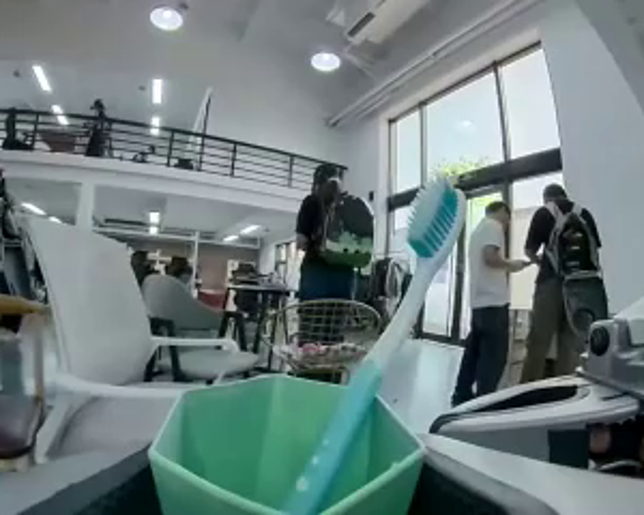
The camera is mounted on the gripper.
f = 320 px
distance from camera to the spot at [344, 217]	188 centimetres.
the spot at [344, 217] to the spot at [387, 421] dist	180 centimetres.
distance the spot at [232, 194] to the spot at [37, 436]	546 centimetres.
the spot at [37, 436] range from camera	44 centimetres.
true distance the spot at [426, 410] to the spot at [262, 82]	616 centimetres.
